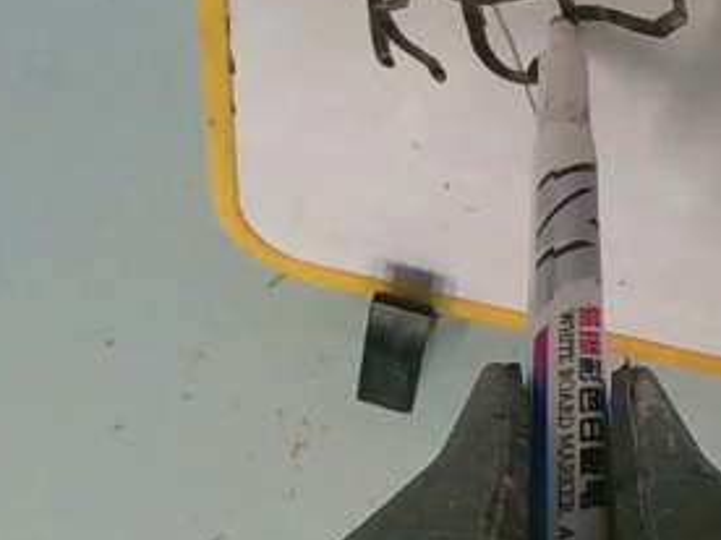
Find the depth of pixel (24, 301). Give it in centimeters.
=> Its depth is about 28.5 centimeters.
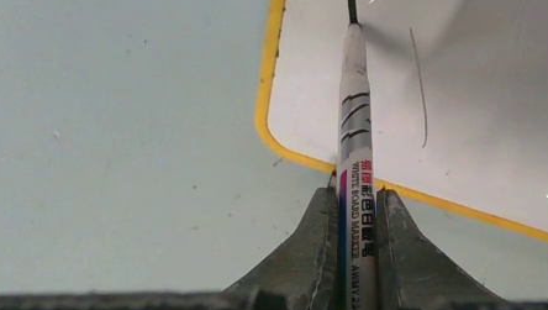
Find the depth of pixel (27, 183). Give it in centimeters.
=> Its depth is about 28.3 centimeters.
